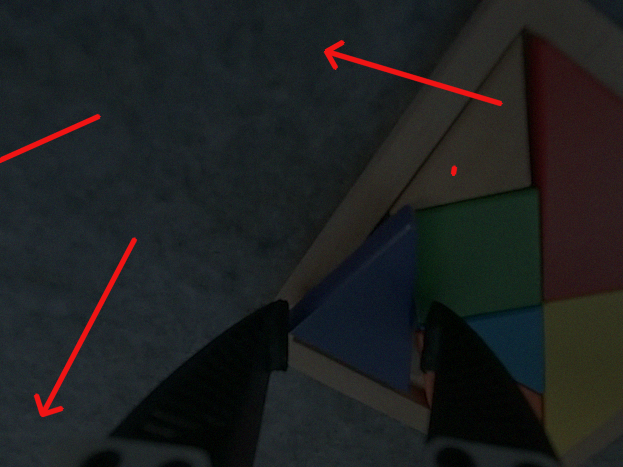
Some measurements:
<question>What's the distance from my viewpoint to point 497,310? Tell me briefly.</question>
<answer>Estimated at 12.4 centimetres.</answer>
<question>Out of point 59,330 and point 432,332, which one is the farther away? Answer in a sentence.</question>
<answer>Point 59,330 is the more distant one.</answer>
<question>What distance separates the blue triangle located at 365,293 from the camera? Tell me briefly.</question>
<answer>Somewhere near 11.2 centimetres.</answer>
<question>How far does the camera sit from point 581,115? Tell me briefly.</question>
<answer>10.1 centimetres from the camera.</answer>
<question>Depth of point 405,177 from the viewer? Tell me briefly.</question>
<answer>Maybe 11.0 centimetres.</answer>
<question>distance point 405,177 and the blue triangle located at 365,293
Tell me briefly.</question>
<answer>Close to 3.1 centimetres.</answer>
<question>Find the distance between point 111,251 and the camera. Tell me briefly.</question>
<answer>Approximately 12.9 centimetres.</answer>
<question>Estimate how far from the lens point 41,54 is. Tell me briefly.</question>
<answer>Depth: 10.5 centimetres.</answer>
